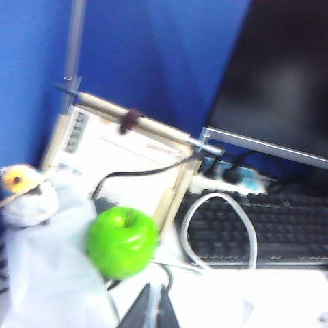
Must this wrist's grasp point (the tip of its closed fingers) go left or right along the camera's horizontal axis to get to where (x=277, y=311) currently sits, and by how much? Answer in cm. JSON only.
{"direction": "right", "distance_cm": 15.3}

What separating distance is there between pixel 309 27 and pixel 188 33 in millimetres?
214

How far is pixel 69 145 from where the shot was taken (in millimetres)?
443

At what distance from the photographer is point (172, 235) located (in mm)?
465

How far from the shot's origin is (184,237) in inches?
16.91

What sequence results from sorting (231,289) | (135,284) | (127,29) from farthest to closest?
(127,29) → (231,289) → (135,284)

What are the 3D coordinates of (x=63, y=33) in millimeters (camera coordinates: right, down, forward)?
(-150, -196, 481)

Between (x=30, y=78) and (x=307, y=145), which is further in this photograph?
(x=307, y=145)

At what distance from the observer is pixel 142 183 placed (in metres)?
0.430

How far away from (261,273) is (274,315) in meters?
0.064

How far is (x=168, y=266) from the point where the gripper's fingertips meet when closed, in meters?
0.338

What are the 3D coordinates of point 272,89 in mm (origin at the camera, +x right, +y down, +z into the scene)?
(155, -106, 436)

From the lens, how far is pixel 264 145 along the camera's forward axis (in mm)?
477

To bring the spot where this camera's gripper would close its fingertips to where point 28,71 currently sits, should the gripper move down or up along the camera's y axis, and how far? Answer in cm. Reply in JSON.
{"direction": "up", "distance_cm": 14.5}

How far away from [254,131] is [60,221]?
0.303 meters

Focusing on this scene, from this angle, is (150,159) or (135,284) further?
(150,159)

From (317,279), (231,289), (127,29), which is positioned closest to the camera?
(231,289)

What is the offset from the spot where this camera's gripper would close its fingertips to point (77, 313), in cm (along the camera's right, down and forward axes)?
(-7.8, 10.3, 20.4)

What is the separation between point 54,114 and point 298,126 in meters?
0.390

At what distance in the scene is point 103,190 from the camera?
1.416ft

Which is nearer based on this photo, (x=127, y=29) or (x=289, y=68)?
(x=289, y=68)

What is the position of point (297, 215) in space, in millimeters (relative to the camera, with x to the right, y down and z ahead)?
(229, 89, 522)

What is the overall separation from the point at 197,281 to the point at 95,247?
0.490 feet

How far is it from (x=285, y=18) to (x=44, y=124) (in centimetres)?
36.5

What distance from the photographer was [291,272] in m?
0.469

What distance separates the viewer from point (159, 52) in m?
0.559

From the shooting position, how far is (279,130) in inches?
18.50
